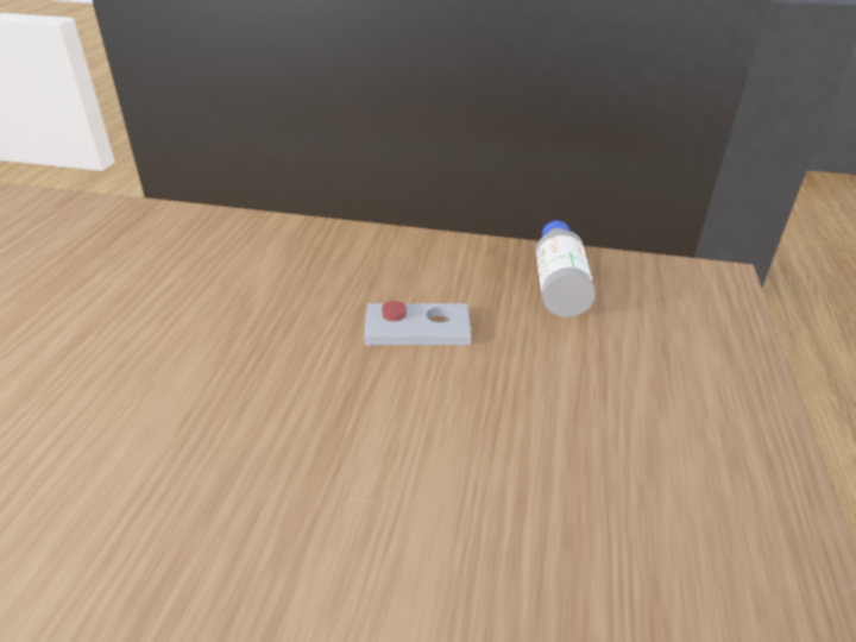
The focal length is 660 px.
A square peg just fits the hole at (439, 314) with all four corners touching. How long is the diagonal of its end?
3 cm.
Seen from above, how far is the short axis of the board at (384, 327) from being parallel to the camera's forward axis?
1 deg.
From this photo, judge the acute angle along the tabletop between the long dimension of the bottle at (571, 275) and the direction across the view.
87 deg.
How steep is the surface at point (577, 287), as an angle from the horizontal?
90 deg.
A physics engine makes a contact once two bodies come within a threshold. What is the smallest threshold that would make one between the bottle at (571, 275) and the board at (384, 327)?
8 cm.
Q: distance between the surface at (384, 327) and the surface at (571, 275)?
19 cm.
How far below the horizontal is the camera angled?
37 deg.
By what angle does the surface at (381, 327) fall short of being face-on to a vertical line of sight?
0 deg.
